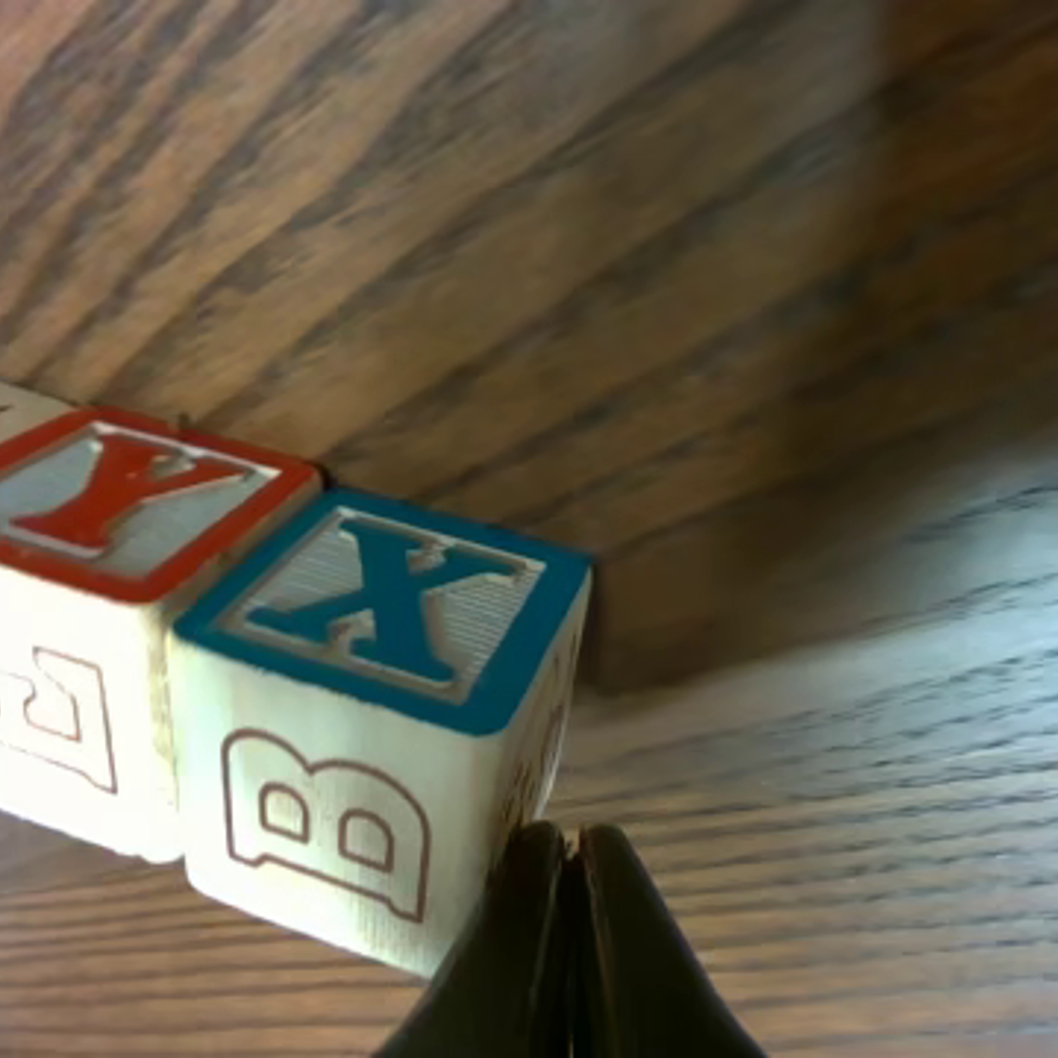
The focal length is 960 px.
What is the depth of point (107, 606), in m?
0.077
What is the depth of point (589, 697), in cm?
10.7
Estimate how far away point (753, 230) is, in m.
0.074
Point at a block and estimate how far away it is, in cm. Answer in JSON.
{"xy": [374, 650], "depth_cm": 7.9}
